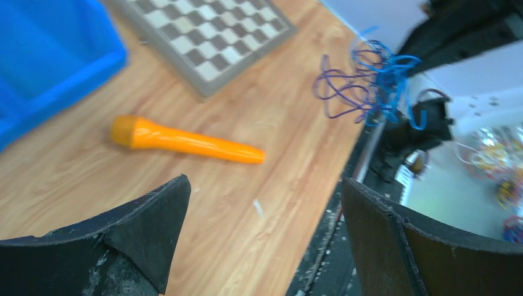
Prompt: Advance the TCP 90mm along its approach direction: would it remain short of the orange microphone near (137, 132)? Write 1 for yes and 0 for no.
Response: 1

Prompt: left or right to line up w/ the blue bin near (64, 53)?
Response: left

Prompt: Which way should the end effector shift to line up with the chequered wooden board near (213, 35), left or right?
Response: left

Prompt: Which way is the orange microphone, left or right of the gripper jaws?
Response: left

